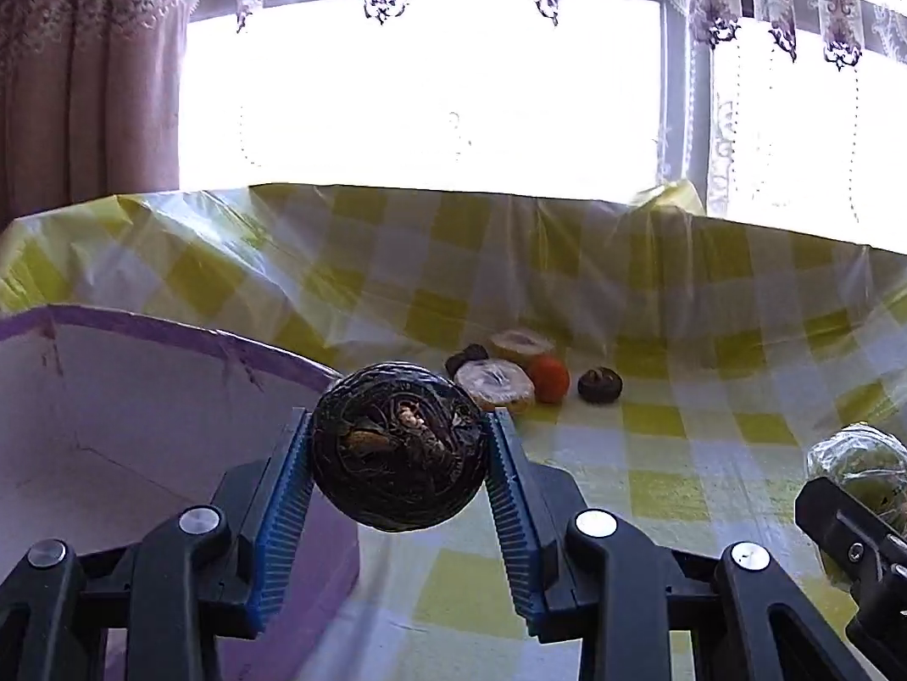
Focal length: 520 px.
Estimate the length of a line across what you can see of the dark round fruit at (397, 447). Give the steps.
Physical size ≈ 3.8 cm
Edge pixels: (397, 363), (397, 531)
Size in the image = 531 − 363 = 168 px
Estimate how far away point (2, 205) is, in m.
0.565
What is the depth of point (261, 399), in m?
0.260
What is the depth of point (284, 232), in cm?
56.8
